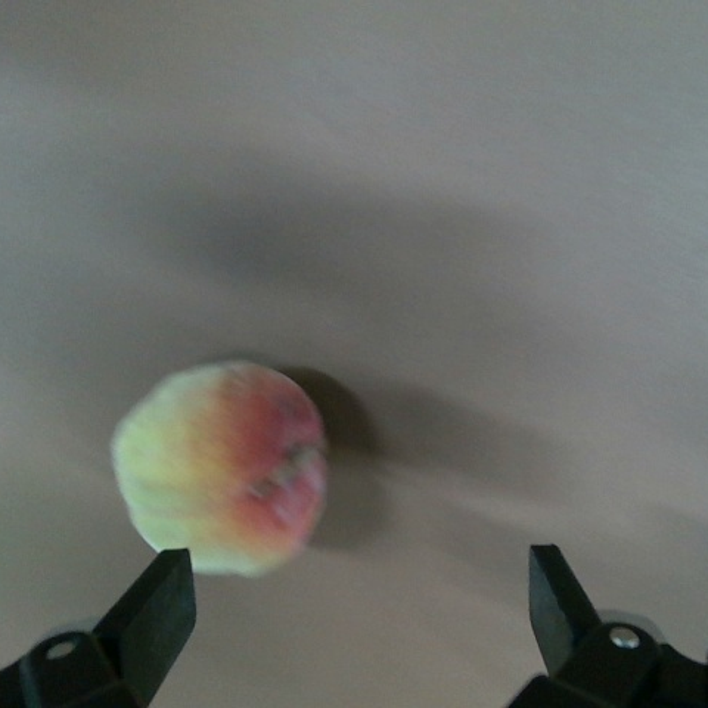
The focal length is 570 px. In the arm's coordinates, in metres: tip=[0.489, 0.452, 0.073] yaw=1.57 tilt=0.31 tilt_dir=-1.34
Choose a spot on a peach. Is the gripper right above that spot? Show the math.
Peach: at (221, 465)
Going straight down, the gripper lands at: (425, 469)
Error right in the picture ≈ -0.055 m
Error up in the picture ≈ 0.019 m
Picture right, in the arm's axes = (cos(yaw), sin(yaw)) = (cos(1.57), sin(1.57)) = (0.001, 1.000)
Picture up, in the arm's axes = (-sin(yaw), cos(yaw)) = (-1.000, 0.001)
Move = error right × picture right + error up × picture up = -0.055 × (0.001, 1.000) + 0.019 × (-1.000, 0.001) = (-0.019, -0.055) m
New position = tip + move = (0.489, 0.452) + (-0.019, -0.055) = (0.470, 0.397) m
Distance to move = √((-0.019)² + (-0.055)²) = 0.058 m
Lined up (within 0.02 m)? 0.058 ≥ 0.02, so no
